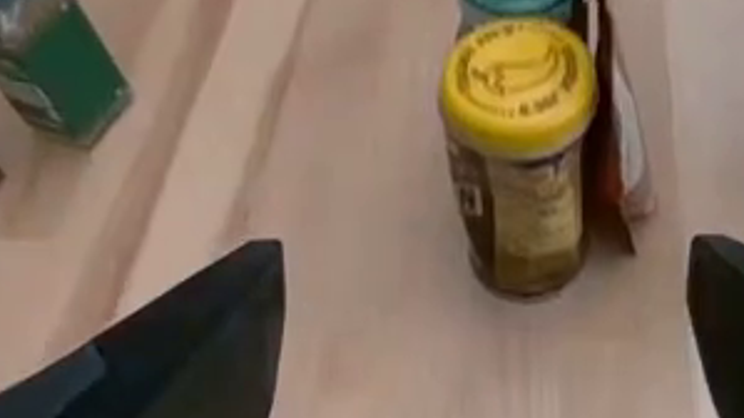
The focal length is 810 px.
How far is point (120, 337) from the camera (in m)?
0.075
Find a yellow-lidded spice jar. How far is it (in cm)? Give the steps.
Pixel: (521, 73)
Edge pixels: (451, 159), (581, 159)
Apparent size = 581 - 451 = 130 px
True size ≈ 4.1 cm
Depth = focal length × true size / apparent size = 810 × 4.1 / 130 = 25.5 cm
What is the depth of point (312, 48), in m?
0.424
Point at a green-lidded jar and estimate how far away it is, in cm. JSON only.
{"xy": [18, 21], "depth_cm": 34.6}
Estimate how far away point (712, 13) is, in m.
0.396
